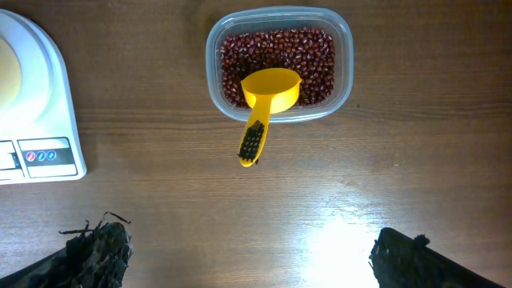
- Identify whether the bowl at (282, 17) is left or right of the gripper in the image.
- right
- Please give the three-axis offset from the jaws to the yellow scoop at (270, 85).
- right: 1.7 cm / up: 1.2 cm / forward: 21.1 cm
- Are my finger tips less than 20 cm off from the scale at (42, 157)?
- no
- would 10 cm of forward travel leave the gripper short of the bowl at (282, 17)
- yes
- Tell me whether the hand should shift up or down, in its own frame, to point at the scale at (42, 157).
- down
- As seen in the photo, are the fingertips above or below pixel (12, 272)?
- above
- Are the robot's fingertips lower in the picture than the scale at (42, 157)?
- yes
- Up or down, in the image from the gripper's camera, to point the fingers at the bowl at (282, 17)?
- up
